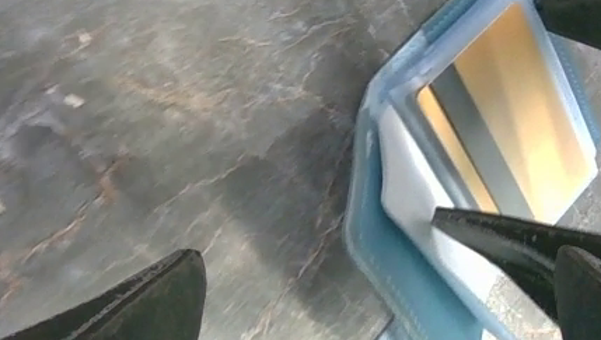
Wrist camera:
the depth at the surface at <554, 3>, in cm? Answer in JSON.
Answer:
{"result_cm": 21.3}
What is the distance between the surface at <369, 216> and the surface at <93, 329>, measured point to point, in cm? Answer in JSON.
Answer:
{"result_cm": 10.8}
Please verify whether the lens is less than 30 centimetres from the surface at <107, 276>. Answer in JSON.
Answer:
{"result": true}
